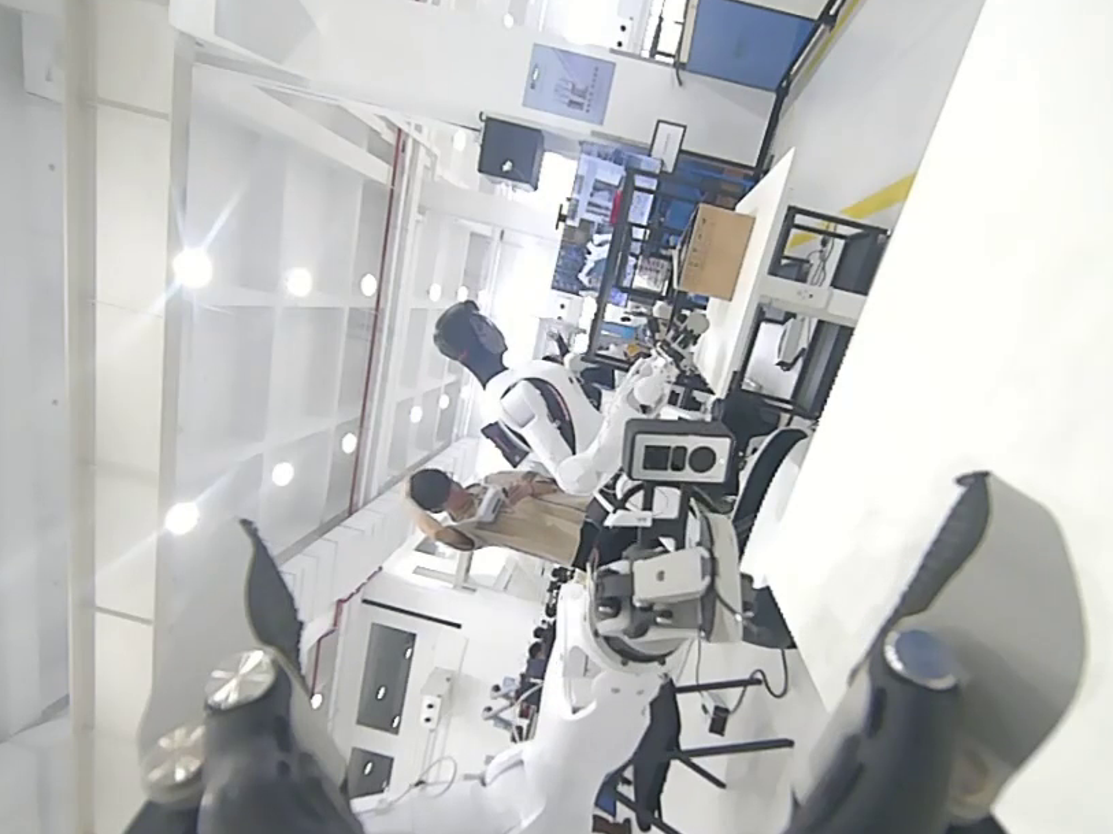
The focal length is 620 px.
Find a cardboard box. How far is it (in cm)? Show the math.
Position in the image: (716, 245)
Opposite edges: (702, 293), (725, 210)
Apparent size = √((725 - 702)² + (293 - 210)²) = 86 px
Physical size ≈ 22.3 cm
Depth = focal length × physical size / apparent size = 620 × 22.3 / 86 = 160.8 cm
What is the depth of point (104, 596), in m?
3.38
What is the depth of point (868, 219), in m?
2.46
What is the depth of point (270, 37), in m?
3.03
